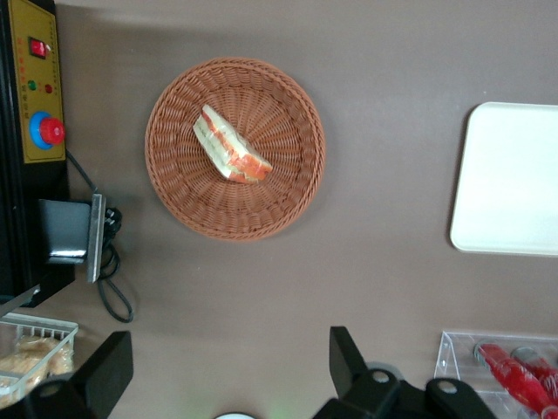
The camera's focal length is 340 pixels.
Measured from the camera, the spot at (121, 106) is 0.58 m away.
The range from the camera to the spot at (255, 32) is 0.56 m.
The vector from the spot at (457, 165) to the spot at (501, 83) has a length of 0.15 m.
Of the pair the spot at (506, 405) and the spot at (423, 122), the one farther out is the spot at (506, 405).
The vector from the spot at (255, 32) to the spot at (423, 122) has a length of 0.32 m.
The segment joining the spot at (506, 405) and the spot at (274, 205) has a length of 0.64 m.
